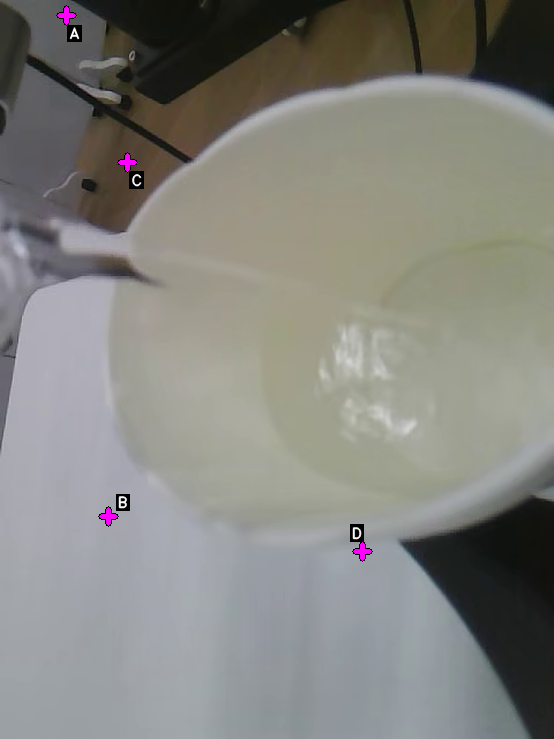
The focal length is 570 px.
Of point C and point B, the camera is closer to point B.
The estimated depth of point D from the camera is 21.4 cm.
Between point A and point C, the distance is 59.2 cm.
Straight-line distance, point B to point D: 18.7 cm.
